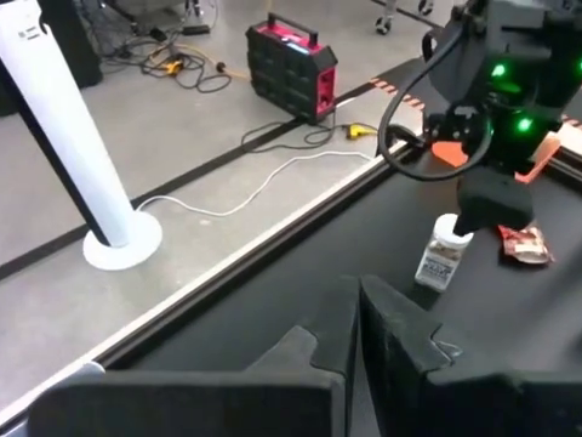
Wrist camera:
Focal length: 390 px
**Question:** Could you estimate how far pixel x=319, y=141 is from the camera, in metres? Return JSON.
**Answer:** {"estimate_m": 2.116}

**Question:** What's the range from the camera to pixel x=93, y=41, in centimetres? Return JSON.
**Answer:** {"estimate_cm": 269.5}

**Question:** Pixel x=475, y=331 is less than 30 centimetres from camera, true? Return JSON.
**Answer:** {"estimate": false}

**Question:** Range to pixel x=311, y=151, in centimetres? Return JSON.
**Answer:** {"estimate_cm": 206.3}

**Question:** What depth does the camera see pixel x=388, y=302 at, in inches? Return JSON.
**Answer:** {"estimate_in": 3.3}

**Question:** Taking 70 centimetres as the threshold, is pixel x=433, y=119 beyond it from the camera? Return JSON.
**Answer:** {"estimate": false}

